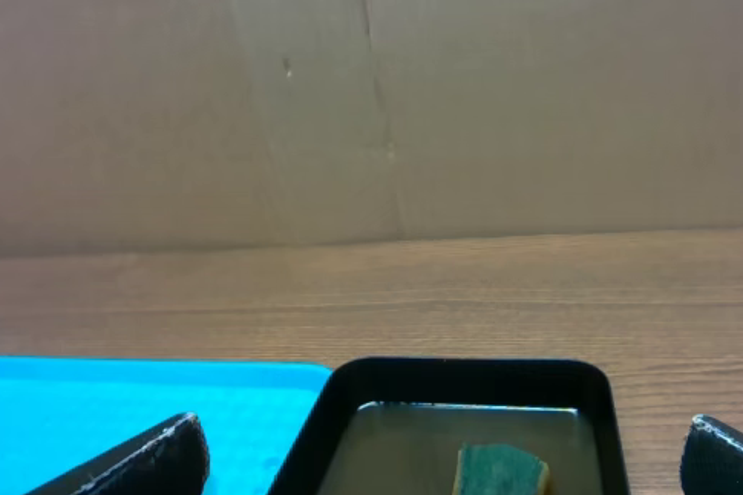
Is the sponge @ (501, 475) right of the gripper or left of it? Right.
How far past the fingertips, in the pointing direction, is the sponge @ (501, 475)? 12.5 centimetres.
